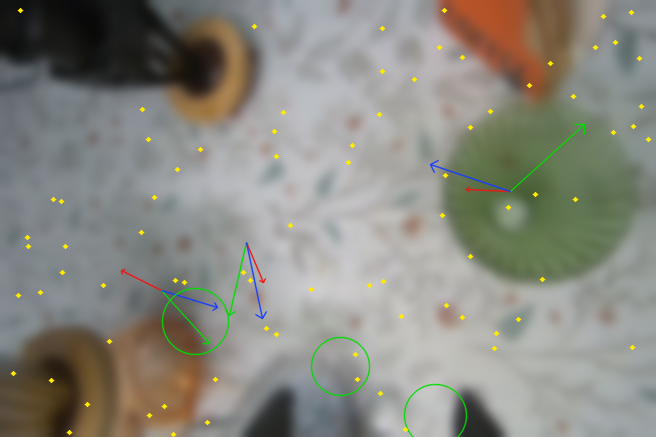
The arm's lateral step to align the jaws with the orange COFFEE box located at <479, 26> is 0.083 meters to the right.
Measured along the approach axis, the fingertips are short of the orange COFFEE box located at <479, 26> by 0.214 meters.
